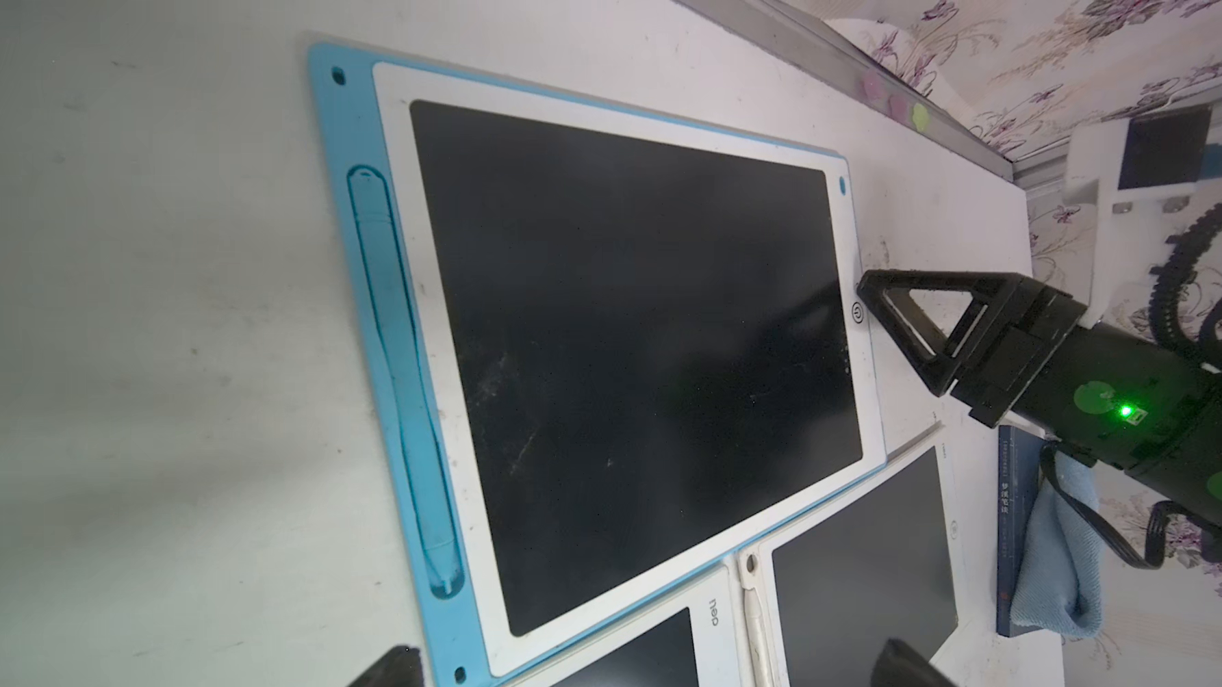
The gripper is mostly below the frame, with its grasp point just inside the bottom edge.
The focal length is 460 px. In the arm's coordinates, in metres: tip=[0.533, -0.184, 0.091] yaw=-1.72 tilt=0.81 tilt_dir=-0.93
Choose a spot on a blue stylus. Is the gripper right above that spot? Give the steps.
Blue stylus: pixel (404, 383)
Going straight down, the gripper lands at: (514, 575)
Gap right in the image ≈ -0.035 m
Gap up in the image ≈ 0.060 m
Image right, in the arm's axes = (cos(yaw), sin(yaw)) = (cos(-1.72), sin(-1.72)) = (-0.149, -0.989)
Image up, in the arm's axes = (-sin(yaw), cos(yaw)) = (0.989, -0.149)
Move = gap right * image right + gap up * image up = -0.035 * (-0.149, -0.989) + 0.060 * (0.989, -0.149) = (0.065, 0.026) m
Goal = tip + move = (0.533, -0.184) + (0.065, 0.026) = (0.598, -0.158) m
Distance to move = sqrt(0.065^2 + 0.026^2) = 0.070 m
Lined up (within 0.02 m)? 0.070 >= 0.02, so no
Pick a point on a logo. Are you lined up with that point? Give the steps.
Logo: pixel (712, 611)
Going straight down, the gripper lands at: (514, 575)
Gap right in the image ≈ 0.095 m
Gap up in the image ≈ -0.031 m
Image right, in the arm's axes = (cos(yaw), sin(yaw)) = (cos(-1.72), sin(-1.72)) = (-0.149, -0.989)
Image up, in the arm's axes = (-sin(yaw), cos(yaw)) = (0.989, -0.149)
Move = gap right * image right + gap up * image up = 0.095 * (-0.149, -0.989) + (-0.031) * (0.989, -0.149) = (-0.045, -0.089) m
Goal = tip + move = (0.533, -0.184) + (-0.045, -0.089) = (0.488, -0.273) m
Distance to move = sqrt((-0.045)^2 + (-0.089)^2) = 0.100 m
Lined up (within 0.02 m)? 0.100 >= 0.02, so no
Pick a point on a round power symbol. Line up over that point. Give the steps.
Round power symbol: pixel (858, 313)
Going straight down, the gripper lands at: (514, 575)
Gap right in the image ≈ 0.225 m
Gap up in the image ≈ 0.119 m
Image right, in the arm's axes = (cos(yaw), sin(yaw)) = (cos(-1.72), sin(-1.72)) = (-0.149, -0.989)
Image up, in the arm's axes = (-sin(yaw), cos(yaw)) = (0.989, -0.149)
Move = gap right * image right + gap up * image up = 0.225 * (-0.149, -0.989) + 0.119 * (0.989, -0.149) = (0.084, -0.240) m
Goal = tip + move = (0.533, -0.184) + (0.084, -0.240) = (0.617, -0.424) m
Distance to move = sqrt(0.084^2 + (-0.240)^2) = 0.254 m
Lined up to begin with (within 0.02 m)? 0.254 >= 0.02, so no
